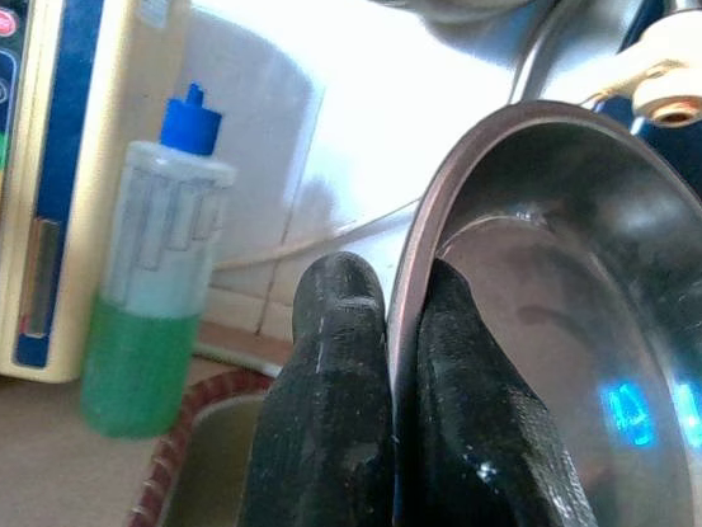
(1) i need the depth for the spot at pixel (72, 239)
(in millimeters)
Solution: 269 millimeters.
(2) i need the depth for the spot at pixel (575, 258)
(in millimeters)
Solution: 186 millimeters.
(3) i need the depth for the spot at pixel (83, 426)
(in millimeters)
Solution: 294 millimeters.
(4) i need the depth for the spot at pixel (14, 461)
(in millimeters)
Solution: 257 millimeters.
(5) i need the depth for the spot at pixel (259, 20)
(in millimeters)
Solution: 412 millimeters.
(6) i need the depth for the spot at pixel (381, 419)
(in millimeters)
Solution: 60 millimeters.
